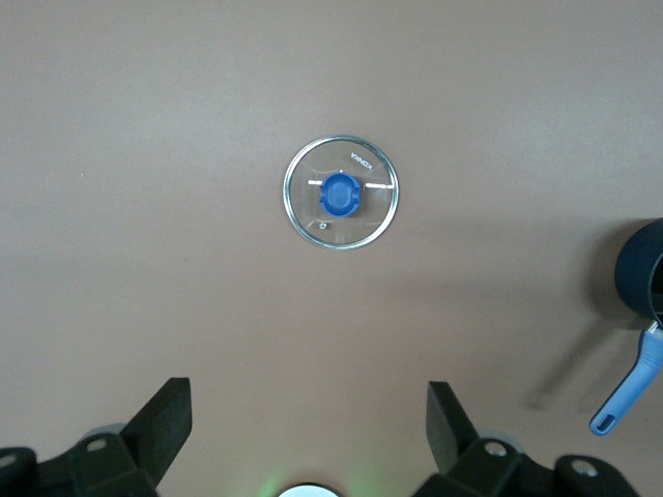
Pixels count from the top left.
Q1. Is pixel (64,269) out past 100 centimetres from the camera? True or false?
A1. False

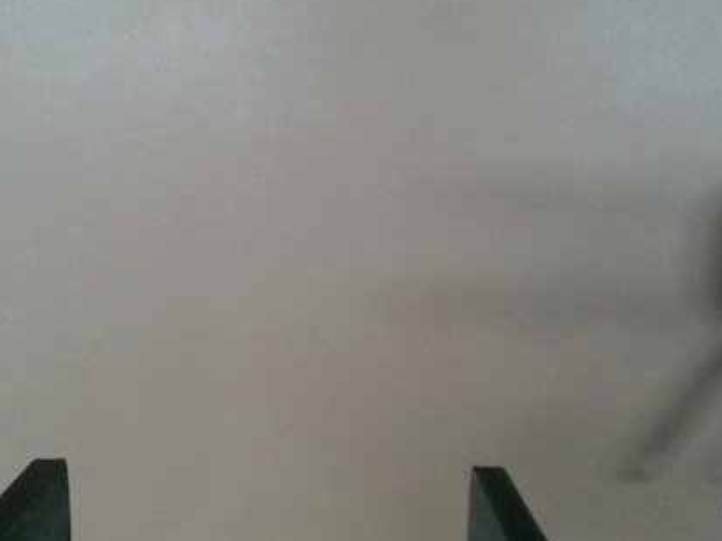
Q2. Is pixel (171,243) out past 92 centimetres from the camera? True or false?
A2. False

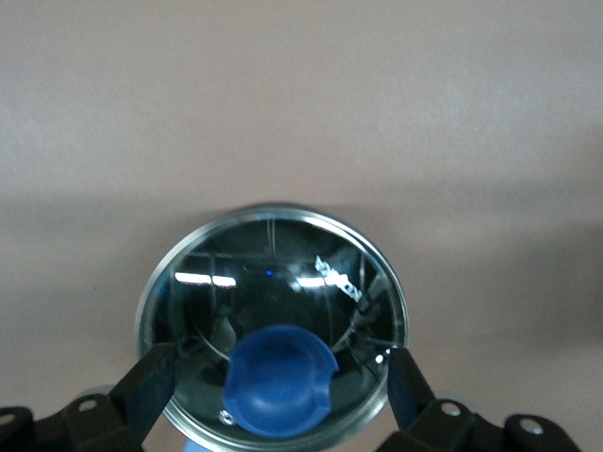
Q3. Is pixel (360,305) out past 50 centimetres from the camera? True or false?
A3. False

